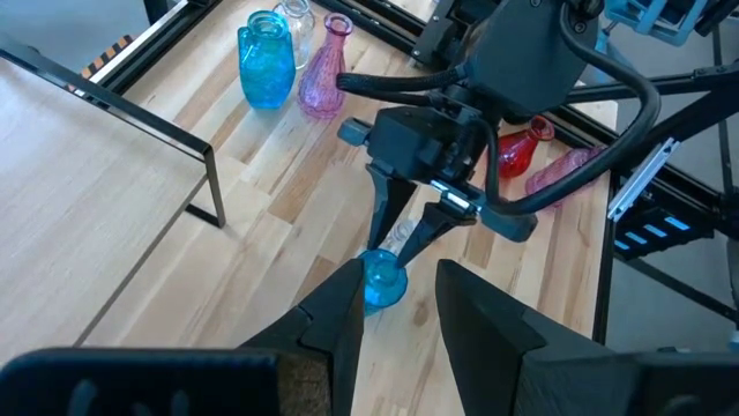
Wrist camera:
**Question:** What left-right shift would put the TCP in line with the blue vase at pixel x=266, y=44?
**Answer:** 5.4in left, more or less.

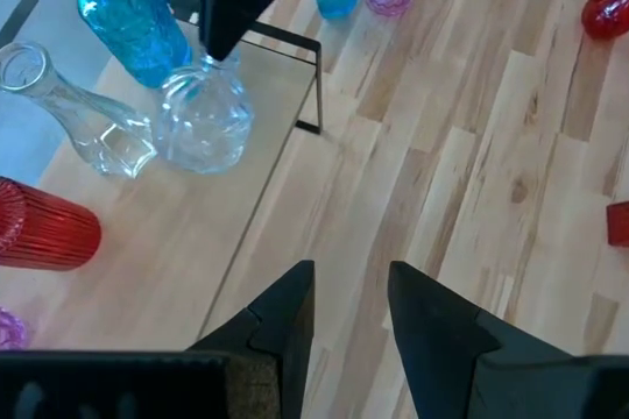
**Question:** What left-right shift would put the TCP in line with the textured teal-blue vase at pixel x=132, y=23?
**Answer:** 6.2in left, more or less.

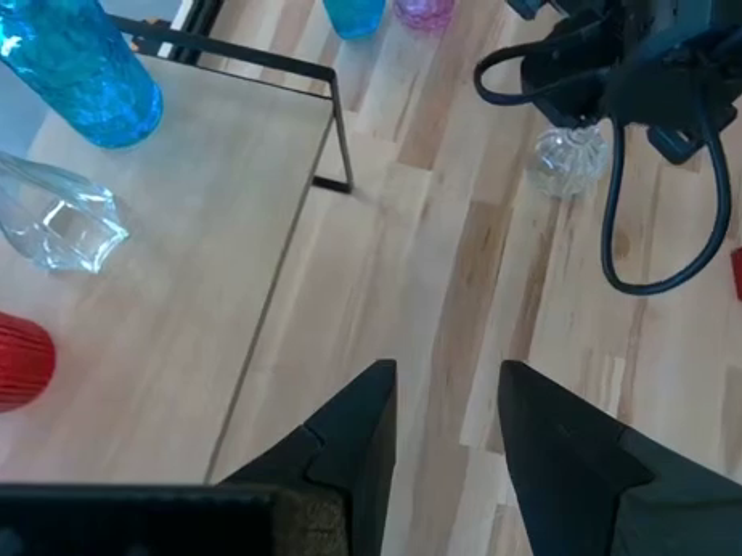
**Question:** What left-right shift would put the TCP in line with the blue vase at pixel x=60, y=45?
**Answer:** 8.0in left, more or less.

